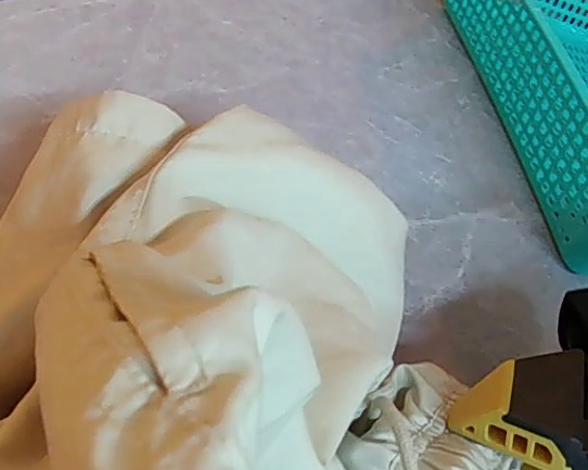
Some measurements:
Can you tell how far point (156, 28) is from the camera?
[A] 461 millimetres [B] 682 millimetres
[A] 461 millimetres
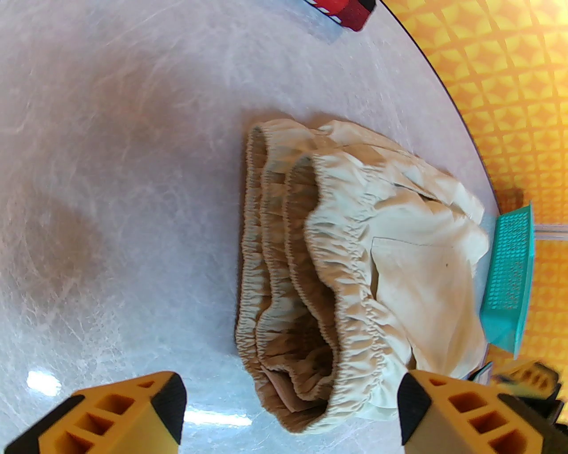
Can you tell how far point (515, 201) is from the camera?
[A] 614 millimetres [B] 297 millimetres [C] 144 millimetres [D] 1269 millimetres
[A] 614 millimetres
